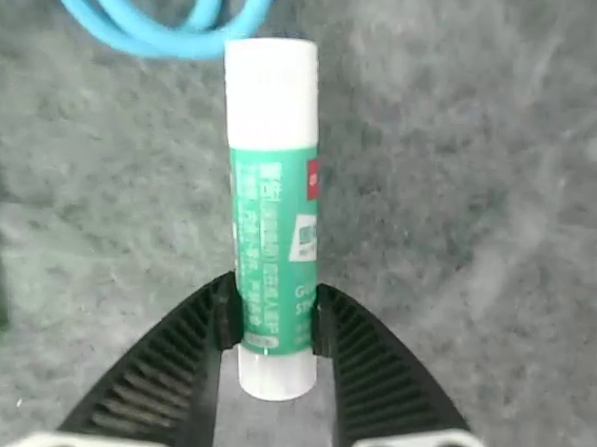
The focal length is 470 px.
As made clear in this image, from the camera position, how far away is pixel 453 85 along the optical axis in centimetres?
12.4

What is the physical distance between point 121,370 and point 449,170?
9.5 centimetres

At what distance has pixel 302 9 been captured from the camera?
12.0 cm

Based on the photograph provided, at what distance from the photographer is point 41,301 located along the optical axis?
0.483 feet

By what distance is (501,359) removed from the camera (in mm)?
148

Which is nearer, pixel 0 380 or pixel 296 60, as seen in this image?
pixel 296 60

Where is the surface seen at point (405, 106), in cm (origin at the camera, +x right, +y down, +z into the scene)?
(2.9, -3.1, 12.6)

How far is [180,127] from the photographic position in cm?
12.9

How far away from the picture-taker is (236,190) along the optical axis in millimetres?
110

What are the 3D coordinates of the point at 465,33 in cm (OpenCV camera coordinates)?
(4.2, -4.8, 12.0)

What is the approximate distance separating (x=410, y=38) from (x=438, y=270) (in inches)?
2.57

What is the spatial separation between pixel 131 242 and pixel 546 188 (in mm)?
119

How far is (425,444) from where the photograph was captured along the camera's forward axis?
7.5cm

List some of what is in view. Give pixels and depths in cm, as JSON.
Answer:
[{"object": "white-and-green glue stick", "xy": [272, 178], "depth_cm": 10.5}]

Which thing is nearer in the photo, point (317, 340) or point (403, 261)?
point (317, 340)

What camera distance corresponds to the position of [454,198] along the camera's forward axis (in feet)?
0.435

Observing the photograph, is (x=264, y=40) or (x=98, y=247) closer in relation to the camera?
(x=264, y=40)

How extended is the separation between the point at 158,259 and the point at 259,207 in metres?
0.049
